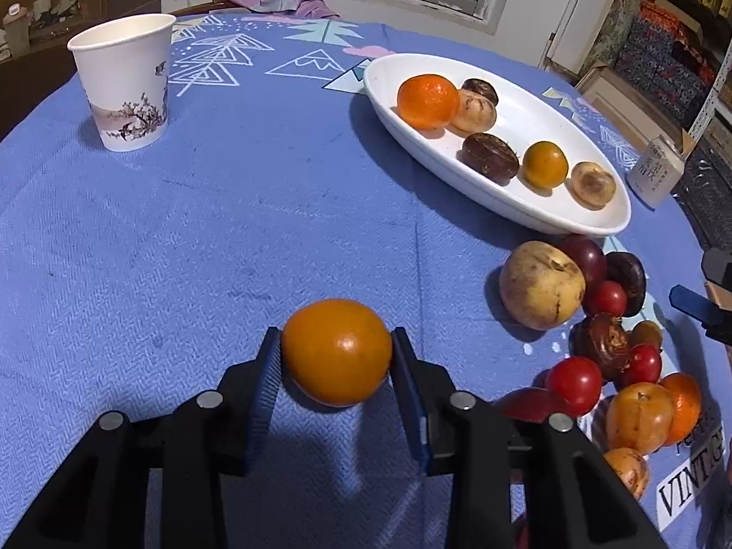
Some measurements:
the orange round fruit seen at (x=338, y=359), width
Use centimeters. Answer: 4 cm.
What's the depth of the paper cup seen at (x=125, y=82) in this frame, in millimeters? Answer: 150 mm.
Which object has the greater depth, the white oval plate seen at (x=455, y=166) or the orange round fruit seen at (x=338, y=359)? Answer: The white oval plate.
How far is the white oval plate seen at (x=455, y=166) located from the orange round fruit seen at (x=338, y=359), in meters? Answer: 0.12 m.
